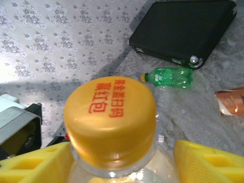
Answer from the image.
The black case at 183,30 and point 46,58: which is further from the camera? Point 46,58
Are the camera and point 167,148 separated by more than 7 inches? Yes
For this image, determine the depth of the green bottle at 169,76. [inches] 16.9 inches
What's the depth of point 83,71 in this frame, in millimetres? 646 millimetres
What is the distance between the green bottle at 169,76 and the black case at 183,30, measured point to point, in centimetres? 15.0 centimetres
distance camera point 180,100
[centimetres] 43.8 centimetres
